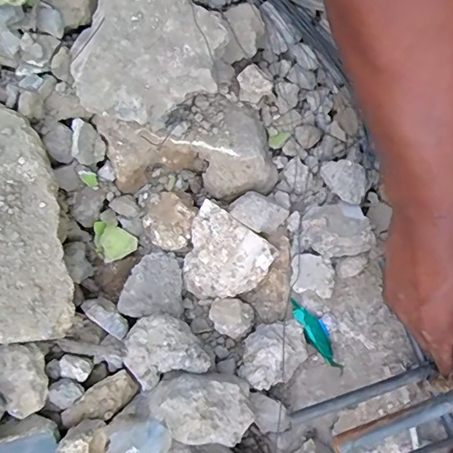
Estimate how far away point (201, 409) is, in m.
0.331
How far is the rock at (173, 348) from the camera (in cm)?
37.9
